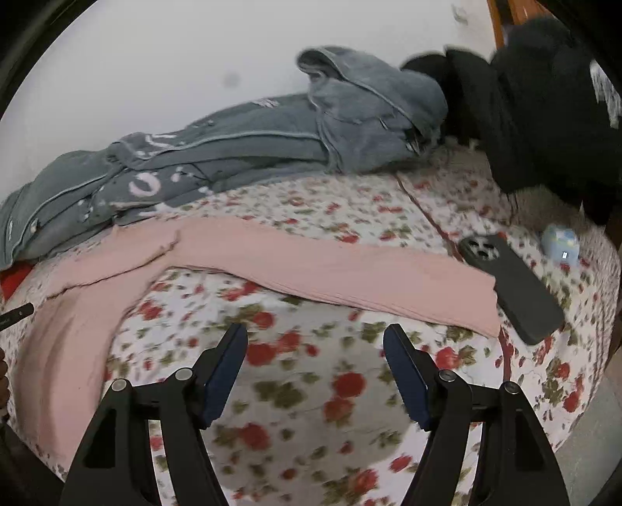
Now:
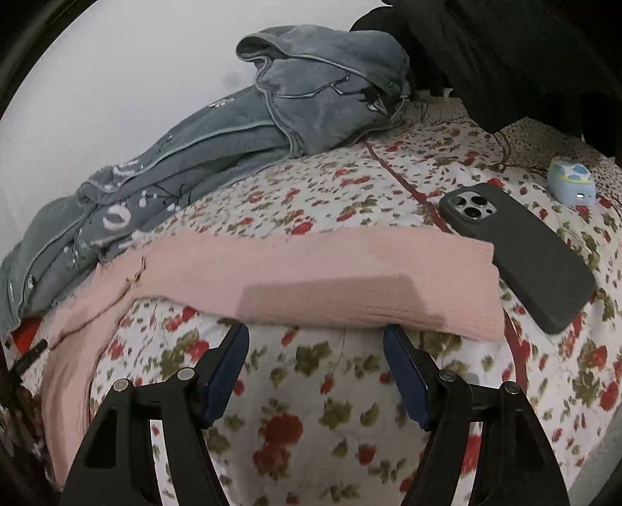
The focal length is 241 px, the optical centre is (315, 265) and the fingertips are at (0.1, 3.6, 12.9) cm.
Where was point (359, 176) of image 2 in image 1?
[394, 207]
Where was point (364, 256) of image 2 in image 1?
[410, 272]
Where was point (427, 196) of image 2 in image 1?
[449, 235]
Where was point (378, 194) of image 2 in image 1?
[411, 225]
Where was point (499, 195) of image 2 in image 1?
[503, 245]
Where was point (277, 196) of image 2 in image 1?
[319, 206]
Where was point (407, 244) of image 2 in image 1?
[438, 266]
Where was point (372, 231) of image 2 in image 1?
[412, 253]
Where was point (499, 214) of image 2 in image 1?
[501, 259]
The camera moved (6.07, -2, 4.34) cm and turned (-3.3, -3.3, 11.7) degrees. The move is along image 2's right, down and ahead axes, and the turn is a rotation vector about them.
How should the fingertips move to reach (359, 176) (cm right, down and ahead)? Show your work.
Same point in image 1: (394, 207)
Lens distortion: too large to triangulate
Depth by eye ≈ 29.2 cm
Right of the camera ≈ 5.7 cm
Down from the camera ≈ -11.3 cm
Offset = (right, down, depth) - fingertips = (5.7, -11.3, 29.2) - (0.1, 3.6, 12.9) = (5.6, -14.9, 16.3) cm
Between the fingers? no
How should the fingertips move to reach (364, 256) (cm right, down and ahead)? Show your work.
Same point in image 1: (410, 272)
Lens distortion: too large to triangulate
Depth by eye ≈ 15.0 cm
Right of the camera = (x - centre x) × depth / focal length = (364 - 315) × 15.0 / 241 = 3.0 cm
Down from the camera = (y - centre y) × depth / focal length = (256 - 265) × 15.0 / 241 = -0.6 cm
Offset = (right, down, depth) - fingertips = (3.0, -0.6, 15.0) - (0.1, 3.6, 12.9) = (2.9, -4.2, 2.1) cm
Between the fingers? no
